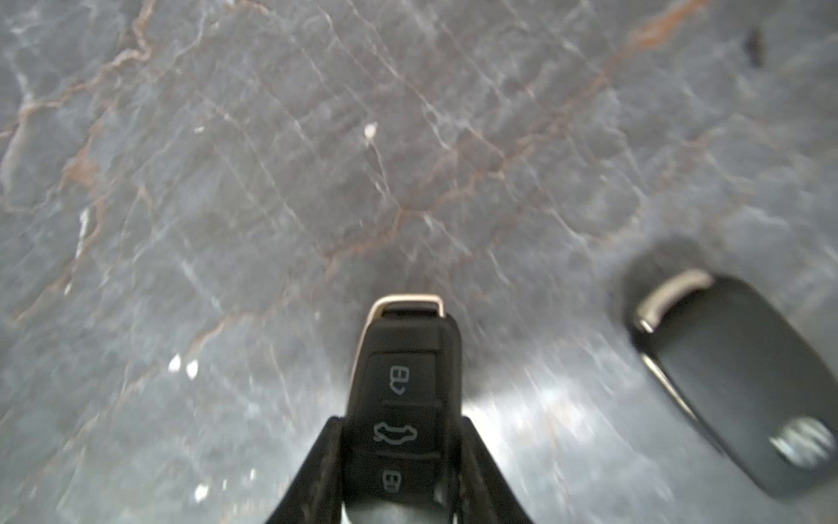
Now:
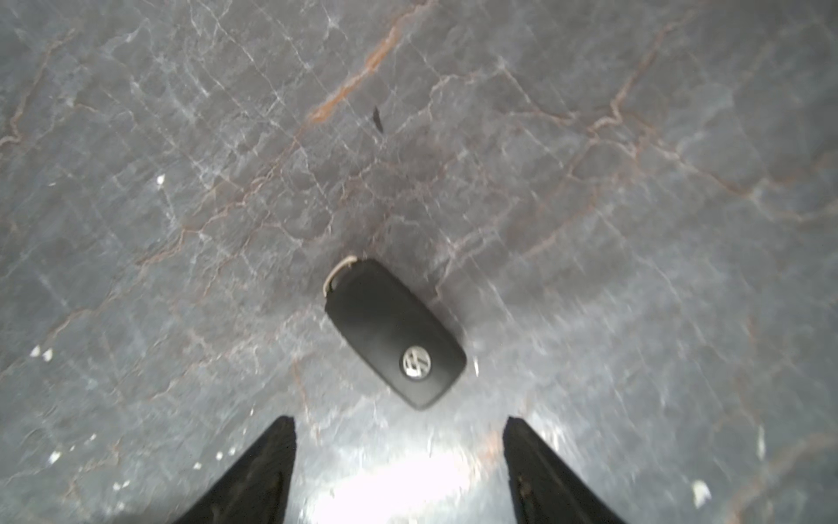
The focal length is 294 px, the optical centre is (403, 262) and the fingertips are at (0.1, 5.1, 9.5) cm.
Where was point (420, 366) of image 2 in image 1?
[814, 449]
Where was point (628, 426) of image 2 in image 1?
out of view
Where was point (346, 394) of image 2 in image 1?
[618, 451]
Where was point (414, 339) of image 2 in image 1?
[809, 409]
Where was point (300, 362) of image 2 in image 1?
[557, 406]
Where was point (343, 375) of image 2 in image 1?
[617, 427]
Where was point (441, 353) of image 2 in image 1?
out of view
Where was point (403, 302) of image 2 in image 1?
[799, 354]
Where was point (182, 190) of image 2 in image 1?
[404, 148]
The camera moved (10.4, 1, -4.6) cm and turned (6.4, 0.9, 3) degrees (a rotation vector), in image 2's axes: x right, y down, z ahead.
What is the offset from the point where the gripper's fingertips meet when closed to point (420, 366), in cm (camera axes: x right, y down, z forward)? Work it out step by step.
In image 1: (814, 449)
Lens distortion: small
Without the rotation = (814, 449) rotated by (-6.4, -0.9, -3) degrees = (842, 470)
Disparity in x = 842 - 420 = 422 px
Pixels from centre = 842 - 403 = 439 px
Depth = (focal length · move right - pixels from centre · move ahead) / disparity = (294 · 10.4 - 439 · (-4.6)) / 422 = (3057.6 - (-2019.4)) / 422 = 5077 / 422 = 12.0 cm
Right of the camera ≈ 0.7 cm
Down from the camera ≈ 4.0 cm
From the fingertips = (right, down, depth) - fingertips = (0.7, 4.0, 12.0) - (0.1, 5.1, 9.5) = (0.6, -1.1, 2.5) cm
Is that point where the fingertips would close? no
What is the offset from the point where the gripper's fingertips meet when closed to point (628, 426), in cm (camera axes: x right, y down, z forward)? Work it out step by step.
In image 1: out of view, so can't triangulate
Estimated depth ≈ 13.4 cm
Right of the camera ≈ 10.3 cm
Down from the camera ≈ 7.0 cm
From the fingertips = (right, down, depth) - fingertips = (10.3, 7.0, 13.4) - (0.1, 5.1, 9.5) = (10.2, 1.9, 3.9) cm
Is that point where the fingertips would close? no
